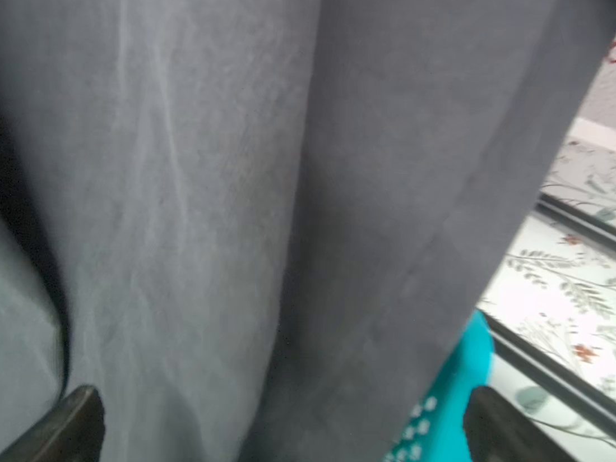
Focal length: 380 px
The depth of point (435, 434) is 16 centimetres.
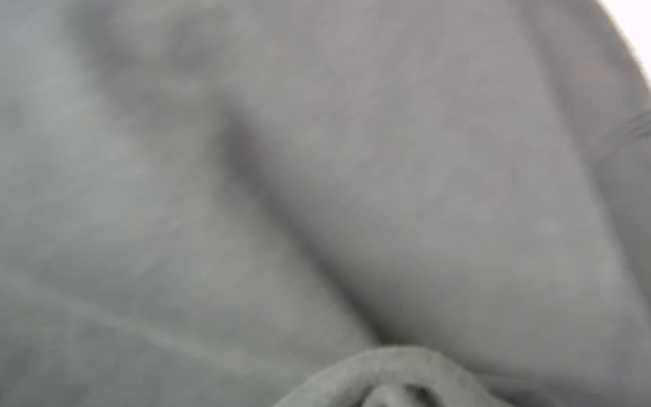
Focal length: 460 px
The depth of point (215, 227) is 12 centimetres.
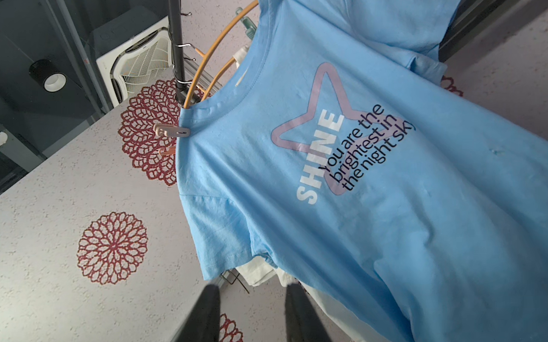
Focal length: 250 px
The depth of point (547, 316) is 36 centimetres.
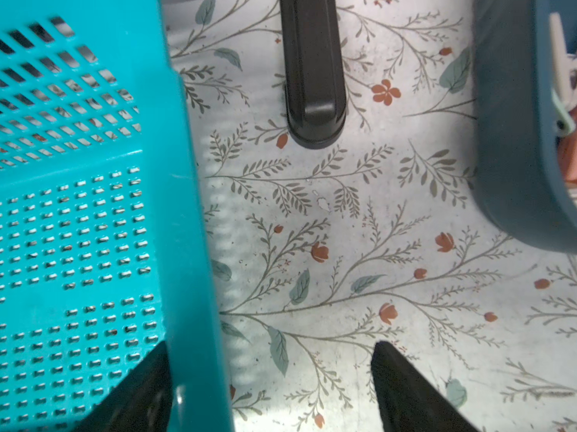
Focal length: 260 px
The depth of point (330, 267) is 18 centimetres.
